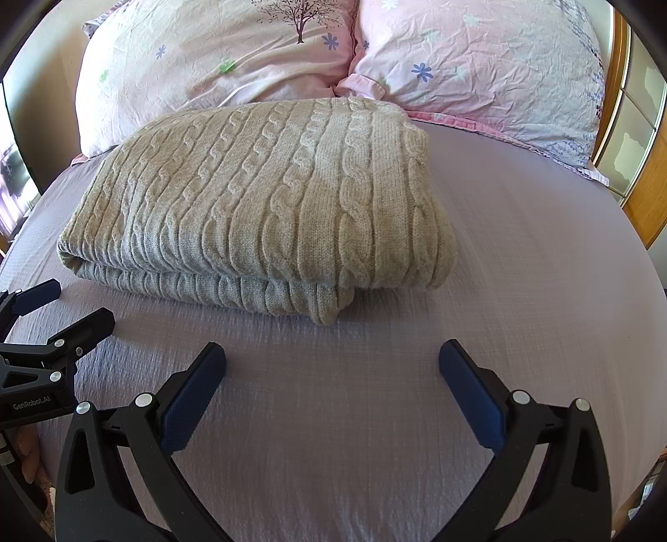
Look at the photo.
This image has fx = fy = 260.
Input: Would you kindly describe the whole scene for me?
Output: A folded beige cable-knit item lies on a bed with a plain greyish-purple sheet, in front of two pale pillows with printed patterns. Black gripper jaws with dark blue pads reach in from the bottom of the view, and another black gripper is partly visible at the left.
Input: how much further back is the point at (439, 185) compared to the point at (286, 410)
Use mm.
Output: 93
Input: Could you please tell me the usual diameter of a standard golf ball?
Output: About 43 millimetres
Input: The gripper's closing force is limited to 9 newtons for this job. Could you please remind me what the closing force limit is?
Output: 9 newtons
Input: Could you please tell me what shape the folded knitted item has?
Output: Roughly rectangular, with rounded edges
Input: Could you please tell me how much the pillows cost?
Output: I can't tell that from the photo.
